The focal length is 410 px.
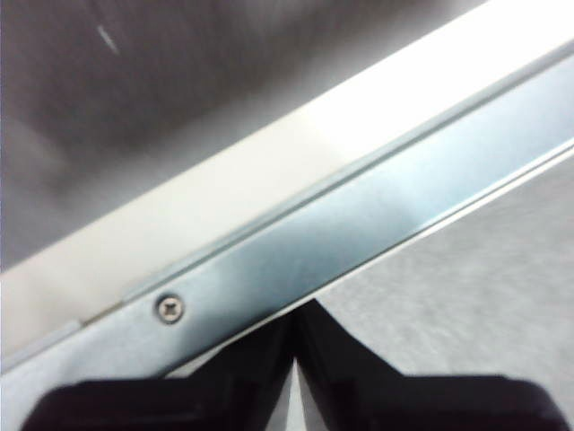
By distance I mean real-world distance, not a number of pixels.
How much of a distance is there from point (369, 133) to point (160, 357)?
0.08m

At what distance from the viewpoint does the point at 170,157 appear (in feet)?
0.59

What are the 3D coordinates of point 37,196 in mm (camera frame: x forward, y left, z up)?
(178, 111, 9)

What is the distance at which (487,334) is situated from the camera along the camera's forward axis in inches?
8.09

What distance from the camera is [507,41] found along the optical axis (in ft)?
0.34

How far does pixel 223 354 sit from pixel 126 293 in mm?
35

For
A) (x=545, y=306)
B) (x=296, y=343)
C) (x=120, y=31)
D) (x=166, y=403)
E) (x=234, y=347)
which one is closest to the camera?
(x=166, y=403)

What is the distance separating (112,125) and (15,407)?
0.376 feet

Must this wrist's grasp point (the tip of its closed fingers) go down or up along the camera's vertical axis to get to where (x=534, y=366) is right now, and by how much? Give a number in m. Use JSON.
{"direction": "down", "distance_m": 0.048}

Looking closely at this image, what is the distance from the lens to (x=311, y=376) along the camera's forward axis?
0.09 m

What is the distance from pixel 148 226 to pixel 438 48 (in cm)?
8.7

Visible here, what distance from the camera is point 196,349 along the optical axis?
0.10m

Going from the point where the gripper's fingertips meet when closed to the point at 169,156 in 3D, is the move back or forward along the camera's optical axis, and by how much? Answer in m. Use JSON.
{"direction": "forward", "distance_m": 0.056}

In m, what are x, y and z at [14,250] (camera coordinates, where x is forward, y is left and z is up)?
(0.181, 0.124, -0.015)

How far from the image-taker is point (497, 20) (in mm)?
102

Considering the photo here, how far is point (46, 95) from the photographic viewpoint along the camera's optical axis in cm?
17.1

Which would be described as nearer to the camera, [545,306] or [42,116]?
[42,116]

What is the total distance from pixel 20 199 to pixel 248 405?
16.1cm

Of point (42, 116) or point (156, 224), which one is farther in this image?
point (42, 116)

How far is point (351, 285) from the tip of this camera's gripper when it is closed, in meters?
0.08

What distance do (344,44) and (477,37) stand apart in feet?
0.28

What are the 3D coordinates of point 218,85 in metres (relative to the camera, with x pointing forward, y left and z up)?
(0.176, 0.032, 0.056)

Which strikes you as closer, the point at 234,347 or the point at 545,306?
the point at 234,347

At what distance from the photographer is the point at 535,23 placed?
0.10 m

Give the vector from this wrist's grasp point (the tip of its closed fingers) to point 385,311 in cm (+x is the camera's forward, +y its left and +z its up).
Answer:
(7.6, -4.4, -1.7)

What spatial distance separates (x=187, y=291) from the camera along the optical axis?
99mm

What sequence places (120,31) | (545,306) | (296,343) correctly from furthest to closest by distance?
1. (545,306)
2. (120,31)
3. (296,343)
